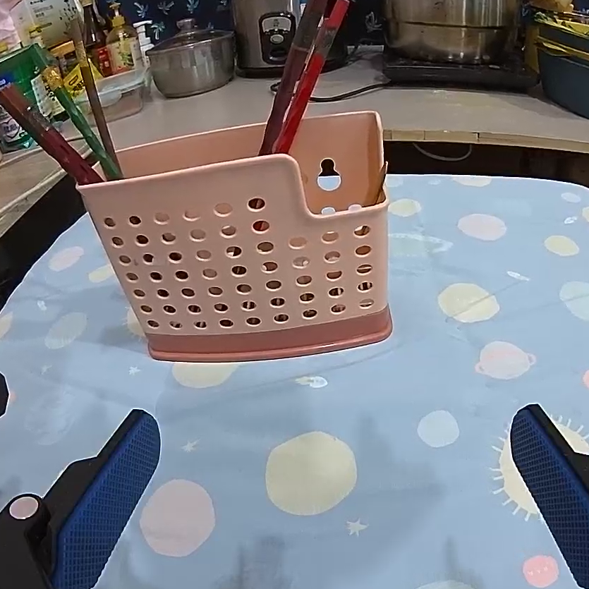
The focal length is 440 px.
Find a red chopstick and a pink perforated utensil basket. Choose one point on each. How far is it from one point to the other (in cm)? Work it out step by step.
Red chopstick: at (288, 132), depth ≈ 24.8 cm
Pink perforated utensil basket: at (229, 259), depth ≈ 25.6 cm
Offset across the image ≈ 8.4 cm
Depth offset = 25.6 - 24.8 = 0.8 cm
Distance = √(offset across the image² + depth offset²) = √(8.4² + 0.8²) = 8.4 cm
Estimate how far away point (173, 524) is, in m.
0.213
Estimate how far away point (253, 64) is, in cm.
79.4
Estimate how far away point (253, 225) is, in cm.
24.4
